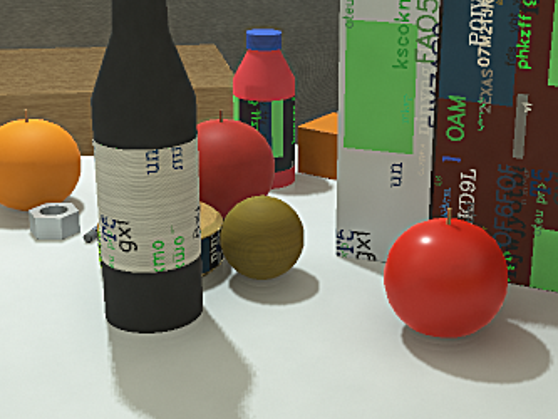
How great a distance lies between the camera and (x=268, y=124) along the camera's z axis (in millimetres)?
808

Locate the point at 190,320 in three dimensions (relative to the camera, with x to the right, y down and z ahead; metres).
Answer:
(-0.054, 0.068, 0.596)

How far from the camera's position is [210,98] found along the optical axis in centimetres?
236.1

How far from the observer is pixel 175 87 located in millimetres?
546

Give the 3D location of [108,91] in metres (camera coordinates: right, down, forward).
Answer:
(-0.095, -0.066, 0.542)

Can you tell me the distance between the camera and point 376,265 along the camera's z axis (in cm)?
67.5

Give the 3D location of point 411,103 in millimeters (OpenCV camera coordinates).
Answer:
(89, -71, 633)

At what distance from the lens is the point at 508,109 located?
0.605 metres

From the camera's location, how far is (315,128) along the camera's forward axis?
33.49 inches

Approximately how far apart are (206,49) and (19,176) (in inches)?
82.12

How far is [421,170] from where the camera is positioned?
64.7cm

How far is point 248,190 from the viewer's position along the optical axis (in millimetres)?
730

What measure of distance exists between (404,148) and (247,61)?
0.212 meters

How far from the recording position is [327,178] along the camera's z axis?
85.4 centimetres
